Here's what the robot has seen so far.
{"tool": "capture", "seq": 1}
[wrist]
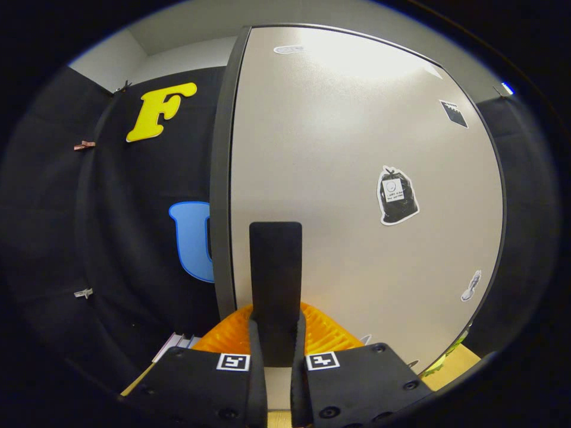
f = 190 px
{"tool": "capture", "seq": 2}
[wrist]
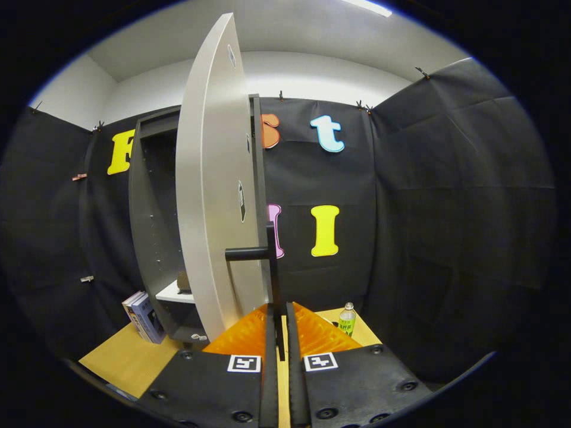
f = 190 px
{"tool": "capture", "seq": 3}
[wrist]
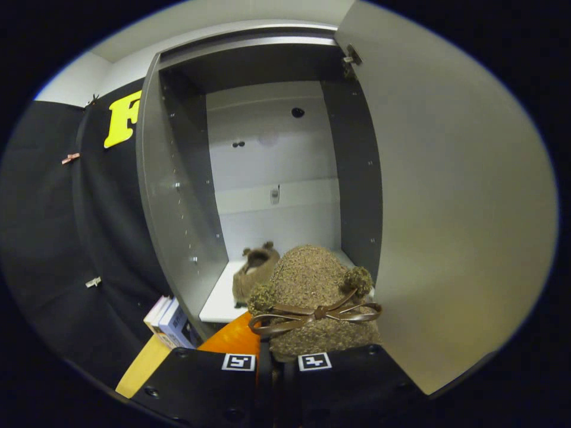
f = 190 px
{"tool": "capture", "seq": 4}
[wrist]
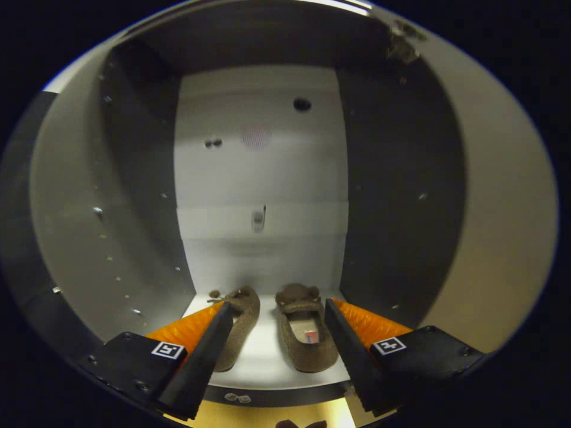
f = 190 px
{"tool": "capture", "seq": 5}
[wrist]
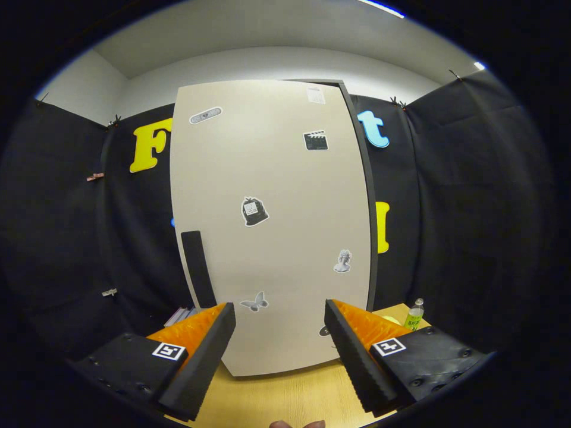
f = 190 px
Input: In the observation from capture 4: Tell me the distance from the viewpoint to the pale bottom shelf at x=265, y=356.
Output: Approximately 20.4 cm.
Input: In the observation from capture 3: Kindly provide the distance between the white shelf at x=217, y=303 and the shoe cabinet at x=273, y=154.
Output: It's about 42.3 cm.
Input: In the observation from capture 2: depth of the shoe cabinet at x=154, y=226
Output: Approximately 50.3 cm.
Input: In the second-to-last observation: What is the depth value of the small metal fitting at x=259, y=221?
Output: Close to 35.7 cm.
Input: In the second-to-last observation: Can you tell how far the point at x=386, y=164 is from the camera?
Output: Around 21.8 cm.
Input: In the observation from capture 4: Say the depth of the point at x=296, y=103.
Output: About 32.2 cm from the camera.
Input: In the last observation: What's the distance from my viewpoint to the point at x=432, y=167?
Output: 86.1 cm from the camera.
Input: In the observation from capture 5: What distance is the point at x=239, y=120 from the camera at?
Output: Its depth is about 29.9 cm.
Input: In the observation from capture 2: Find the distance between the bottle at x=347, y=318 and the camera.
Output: The bottle at x=347, y=318 sits about 59.8 cm away.
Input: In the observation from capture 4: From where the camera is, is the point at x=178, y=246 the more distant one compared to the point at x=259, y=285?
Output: No.
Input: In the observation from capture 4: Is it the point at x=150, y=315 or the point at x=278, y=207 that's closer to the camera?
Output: The point at x=150, y=315 is closer to the camera.
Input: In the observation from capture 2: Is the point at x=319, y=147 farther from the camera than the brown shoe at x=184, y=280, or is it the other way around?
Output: The point at x=319, y=147 is more distant.
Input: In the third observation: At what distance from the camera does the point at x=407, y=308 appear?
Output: Approximately 20.3 cm.
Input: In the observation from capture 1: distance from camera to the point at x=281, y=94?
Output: The point at x=281, y=94 sits about 14.5 cm away.
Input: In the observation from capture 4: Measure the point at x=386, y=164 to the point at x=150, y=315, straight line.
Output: It comes to 40.3 cm.
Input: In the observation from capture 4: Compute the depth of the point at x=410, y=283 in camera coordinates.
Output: Roughly 16.5 cm.
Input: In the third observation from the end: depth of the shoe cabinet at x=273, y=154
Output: 49.1 cm or so.
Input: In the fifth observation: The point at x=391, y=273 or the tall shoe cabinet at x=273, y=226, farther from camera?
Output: The point at x=391, y=273 is more distant.
